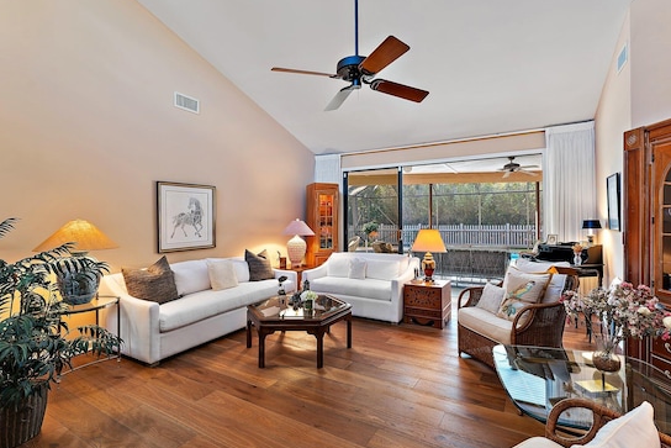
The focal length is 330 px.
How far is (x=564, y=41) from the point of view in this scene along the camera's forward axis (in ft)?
10.5

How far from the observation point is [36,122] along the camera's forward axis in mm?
3300

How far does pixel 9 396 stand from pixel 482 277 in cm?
688

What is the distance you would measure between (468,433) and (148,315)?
2.85 m

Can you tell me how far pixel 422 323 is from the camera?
420 centimetres

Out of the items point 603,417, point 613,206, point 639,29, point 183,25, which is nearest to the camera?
point 603,417

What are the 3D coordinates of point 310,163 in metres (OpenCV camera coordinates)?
(-0.49, -1.23, 6.78)

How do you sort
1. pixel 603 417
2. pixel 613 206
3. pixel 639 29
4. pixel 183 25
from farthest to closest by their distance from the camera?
pixel 183 25 → pixel 613 206 → pixel 639 29 → pixel 603 417

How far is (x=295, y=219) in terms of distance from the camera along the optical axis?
6378 millimetres

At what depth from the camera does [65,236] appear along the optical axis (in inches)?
126

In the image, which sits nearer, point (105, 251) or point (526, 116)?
point (105, 251)

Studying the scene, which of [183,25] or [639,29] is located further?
[183,25]

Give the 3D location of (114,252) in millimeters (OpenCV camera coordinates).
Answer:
(-2438, 310, 3868)

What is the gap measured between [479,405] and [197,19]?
4.86 meters

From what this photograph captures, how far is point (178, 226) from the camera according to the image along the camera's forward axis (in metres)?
4.48

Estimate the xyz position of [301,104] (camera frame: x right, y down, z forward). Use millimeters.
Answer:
(-514, -1874, 5220)

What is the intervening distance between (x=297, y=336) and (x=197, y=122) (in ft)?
10.3

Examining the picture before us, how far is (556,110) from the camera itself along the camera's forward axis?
14.2 feet

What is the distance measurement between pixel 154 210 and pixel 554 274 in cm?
441

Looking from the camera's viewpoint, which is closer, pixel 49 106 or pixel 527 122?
pixel 49 106

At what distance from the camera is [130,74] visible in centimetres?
394

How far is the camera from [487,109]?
4538 mm

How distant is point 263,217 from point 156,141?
201cm
